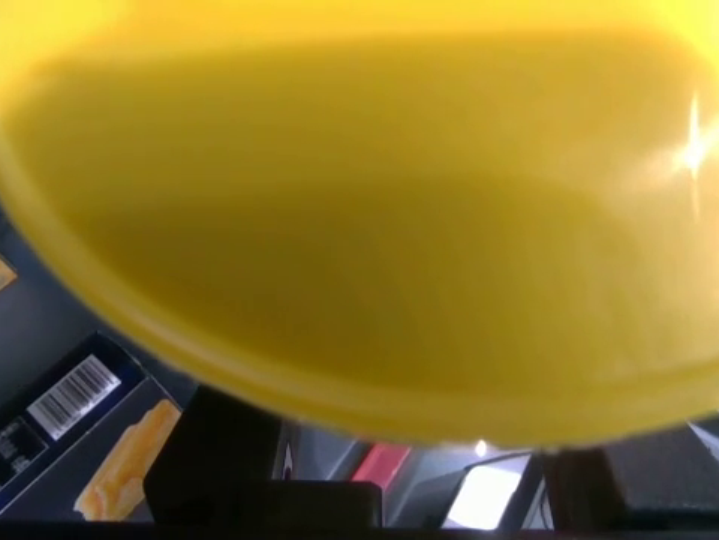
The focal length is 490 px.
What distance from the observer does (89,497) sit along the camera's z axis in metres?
0.23

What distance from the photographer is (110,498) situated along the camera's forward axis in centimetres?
24.8

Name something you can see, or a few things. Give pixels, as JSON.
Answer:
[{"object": "yellow lid", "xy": [403, 210]}]

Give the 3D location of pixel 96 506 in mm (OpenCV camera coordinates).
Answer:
(-130, 117, 242)

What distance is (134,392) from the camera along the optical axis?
0.22 meters

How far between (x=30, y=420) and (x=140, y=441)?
50 millimetres

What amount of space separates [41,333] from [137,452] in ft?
0.44

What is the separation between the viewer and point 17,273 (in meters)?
0.33

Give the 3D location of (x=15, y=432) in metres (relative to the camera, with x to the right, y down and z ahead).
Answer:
(-0.142, 0.067, 0.203)

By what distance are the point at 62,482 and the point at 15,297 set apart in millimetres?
167

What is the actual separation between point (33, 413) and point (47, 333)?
0.13 m

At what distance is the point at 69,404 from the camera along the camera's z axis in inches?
8.31

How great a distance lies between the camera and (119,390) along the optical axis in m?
0.22

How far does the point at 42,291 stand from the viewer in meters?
0.33

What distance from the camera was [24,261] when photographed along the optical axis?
1.101 ft
